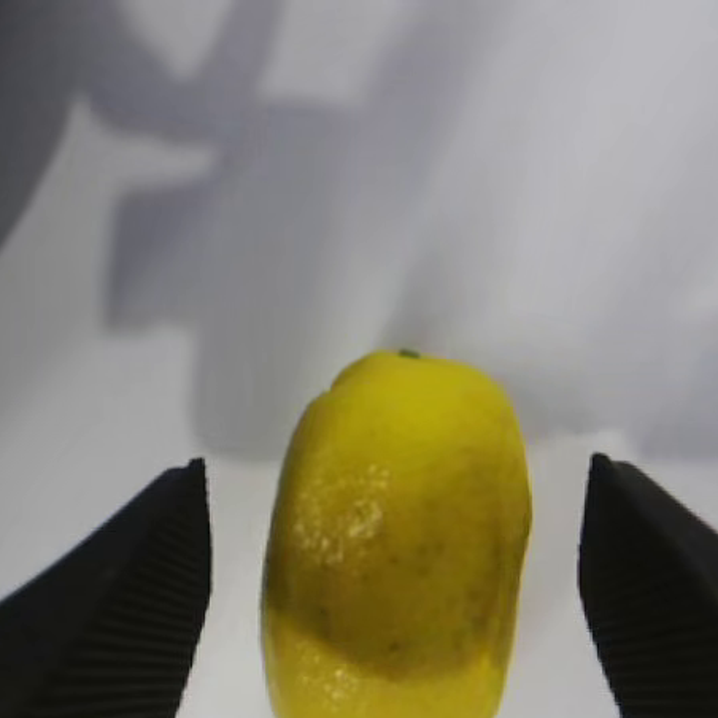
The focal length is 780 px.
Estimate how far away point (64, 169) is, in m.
0.173
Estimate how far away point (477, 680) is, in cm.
11.5
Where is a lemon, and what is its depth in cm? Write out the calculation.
Location: (401, 520)
Opposite edges: (268, 541), (518, 579)
Span in the image = √((518 − 268)² + (579 − 541)²) = 253 px
Actual span ≈ 3.9 cm
Depth = focal length × actual span ÷ span in the image = 780 × 3.9 ÷ 253 = 12.0 cm
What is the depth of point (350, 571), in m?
0.109
